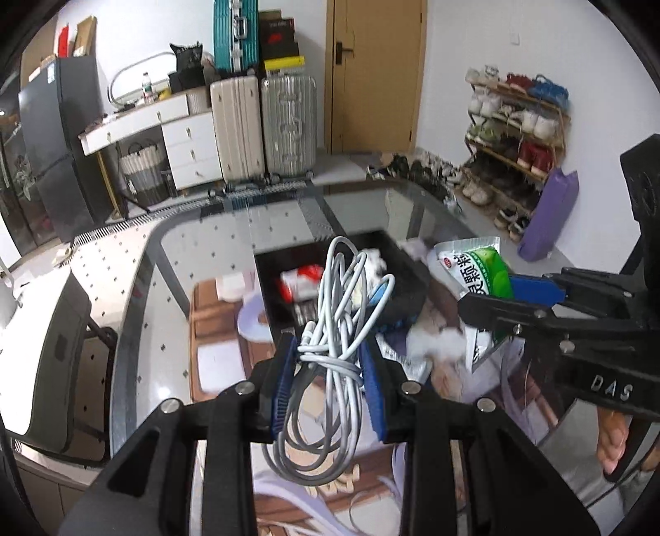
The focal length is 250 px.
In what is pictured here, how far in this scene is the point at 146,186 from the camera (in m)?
1.37

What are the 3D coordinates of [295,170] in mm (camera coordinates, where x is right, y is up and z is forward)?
(-219, 700, 1596)

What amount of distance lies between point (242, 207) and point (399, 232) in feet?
1.20

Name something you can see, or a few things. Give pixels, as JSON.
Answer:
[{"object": "black box", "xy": [408, 284]}, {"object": "shoe rack", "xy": [515, 132]}]

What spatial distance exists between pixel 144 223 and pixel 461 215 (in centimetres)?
201.2

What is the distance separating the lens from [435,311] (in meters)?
0.33

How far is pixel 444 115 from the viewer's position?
5.592 feet

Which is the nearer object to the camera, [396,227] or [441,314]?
[441,314]

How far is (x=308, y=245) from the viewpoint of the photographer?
31.0 centimetres

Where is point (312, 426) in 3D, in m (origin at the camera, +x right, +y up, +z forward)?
(-0.015, -0.150, 0.218)

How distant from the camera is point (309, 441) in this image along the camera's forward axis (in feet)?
0.68

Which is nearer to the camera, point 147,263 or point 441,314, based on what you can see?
point 441,314

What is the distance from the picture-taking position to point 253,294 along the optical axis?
0.34 metres

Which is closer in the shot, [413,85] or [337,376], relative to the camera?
[337,376]

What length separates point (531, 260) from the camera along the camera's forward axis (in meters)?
1.09

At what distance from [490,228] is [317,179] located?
3.876 ft

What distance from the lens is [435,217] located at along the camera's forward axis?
0.52m

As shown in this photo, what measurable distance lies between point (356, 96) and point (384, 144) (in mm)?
566
